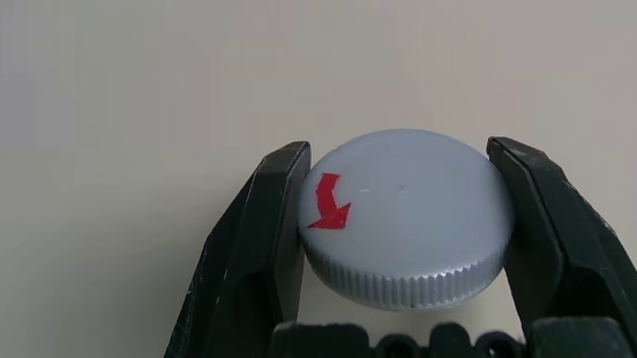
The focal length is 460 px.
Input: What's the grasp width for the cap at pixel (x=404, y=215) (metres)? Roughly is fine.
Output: 0.05
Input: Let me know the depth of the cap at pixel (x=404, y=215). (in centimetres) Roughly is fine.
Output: 10
